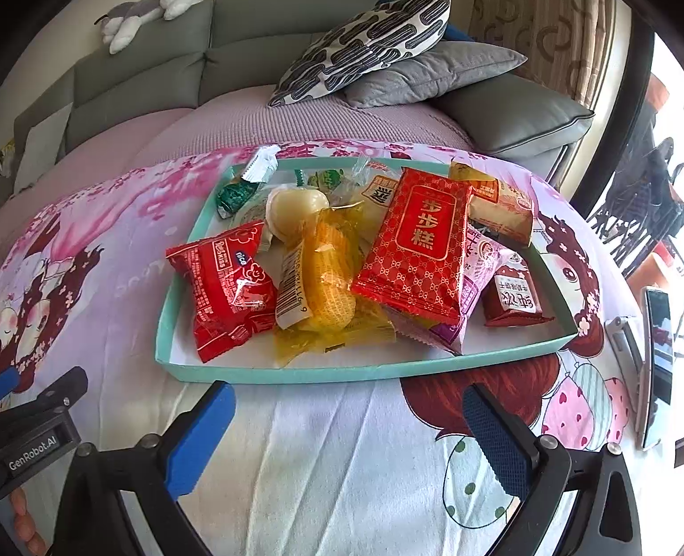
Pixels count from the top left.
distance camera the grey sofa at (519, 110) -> Roughly 37.4 centimeters.
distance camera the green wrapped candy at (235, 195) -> Roughly 22.9 centimeters.
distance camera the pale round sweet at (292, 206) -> Roughly 19.8 centimeters.
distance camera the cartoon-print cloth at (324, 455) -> Roughly 12.6 centimeters.
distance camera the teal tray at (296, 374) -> Roughly 14.0 centimeters.
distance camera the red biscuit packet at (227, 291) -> Roughly 15.0 centimeters.
